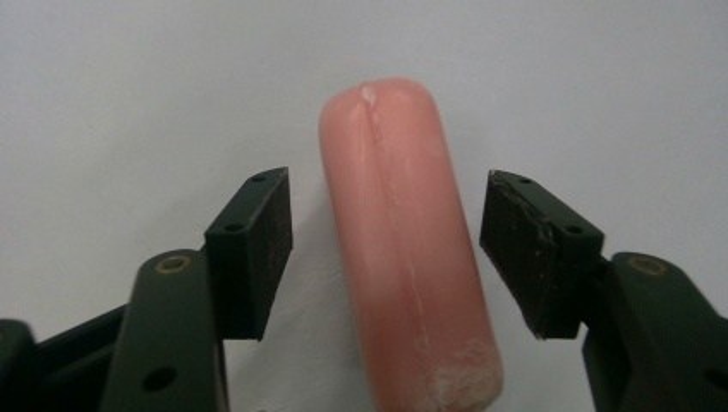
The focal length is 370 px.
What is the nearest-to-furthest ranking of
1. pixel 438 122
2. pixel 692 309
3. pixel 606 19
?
1. pixel 692 309
2. pixel 438 122
3. pixel 606 19

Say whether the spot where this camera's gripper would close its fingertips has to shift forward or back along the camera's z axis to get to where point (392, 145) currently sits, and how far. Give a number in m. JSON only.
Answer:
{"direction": "back", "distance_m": 0.025}

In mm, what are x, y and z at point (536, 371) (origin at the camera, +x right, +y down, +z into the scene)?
(59, 57, 127)

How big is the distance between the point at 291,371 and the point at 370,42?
122 mm

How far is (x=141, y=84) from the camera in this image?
0.136 meters

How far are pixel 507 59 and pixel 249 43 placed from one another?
0.325ft

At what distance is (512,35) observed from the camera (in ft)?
0.477

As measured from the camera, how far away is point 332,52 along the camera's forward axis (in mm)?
141

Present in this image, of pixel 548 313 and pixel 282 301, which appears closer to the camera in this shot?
pixel 548 313

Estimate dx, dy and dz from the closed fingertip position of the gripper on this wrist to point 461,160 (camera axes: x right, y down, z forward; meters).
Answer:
(0.031, -0.012, 0.029)

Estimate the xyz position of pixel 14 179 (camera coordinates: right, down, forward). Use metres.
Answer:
(-0.122, -0.009, 0.129)

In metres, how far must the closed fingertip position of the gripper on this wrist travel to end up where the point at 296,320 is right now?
0.055

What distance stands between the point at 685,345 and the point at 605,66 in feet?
0.419

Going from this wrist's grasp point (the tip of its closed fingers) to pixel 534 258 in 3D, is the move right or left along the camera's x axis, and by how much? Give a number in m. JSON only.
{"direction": "right", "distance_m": 0.032}

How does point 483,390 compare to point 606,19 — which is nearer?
point 483,390

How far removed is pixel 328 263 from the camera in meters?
0.130

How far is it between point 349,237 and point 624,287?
2.09 inches

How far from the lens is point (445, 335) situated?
0.076 metres

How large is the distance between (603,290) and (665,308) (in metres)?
0.011

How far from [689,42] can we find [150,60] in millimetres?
211

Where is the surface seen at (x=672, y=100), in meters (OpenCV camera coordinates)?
(0.120, -0.041, 0.144)

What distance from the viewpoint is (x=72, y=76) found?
13.6cm

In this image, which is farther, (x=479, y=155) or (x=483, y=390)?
(x=479, y=155)

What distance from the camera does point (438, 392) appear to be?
0.074m

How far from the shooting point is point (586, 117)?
14.2cm

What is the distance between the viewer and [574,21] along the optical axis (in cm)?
14.8

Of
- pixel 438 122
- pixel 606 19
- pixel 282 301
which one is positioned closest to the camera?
pixel 438 122
